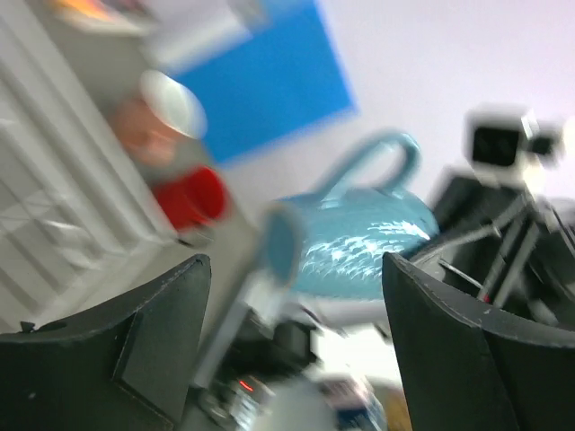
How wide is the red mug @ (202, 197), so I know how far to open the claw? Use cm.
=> 9.9 centimeters
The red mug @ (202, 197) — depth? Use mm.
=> 536 millimeters
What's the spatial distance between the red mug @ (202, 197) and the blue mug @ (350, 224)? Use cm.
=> 39.0 centimeters
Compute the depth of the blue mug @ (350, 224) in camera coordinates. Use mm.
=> 185 millimeters
